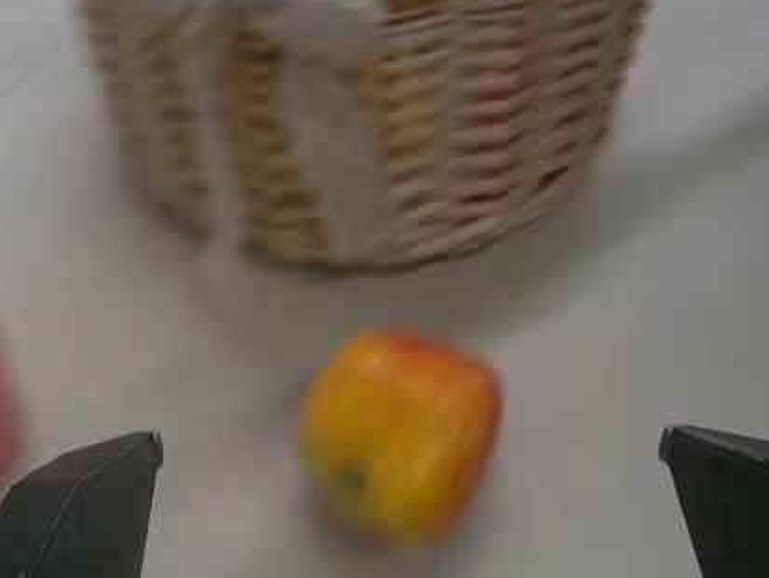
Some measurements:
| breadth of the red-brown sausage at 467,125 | Not in the image |
